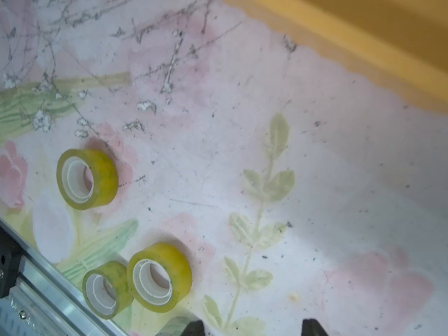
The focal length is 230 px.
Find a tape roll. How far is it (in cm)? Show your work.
Location: (83, 189)
Opposite edges: (58, 184), (115, 170)
Apparent span = √((115 - 58)² + (184 - 170)²) = 59 px
Physical span ≈ 5.0 cm
Distance from the camera = focal length · physical span / apparent span = 230 · 5.0 / 59 = 19.5 cm
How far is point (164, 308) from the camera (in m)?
0.178
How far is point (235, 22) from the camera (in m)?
0.145
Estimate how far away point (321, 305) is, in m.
0.157
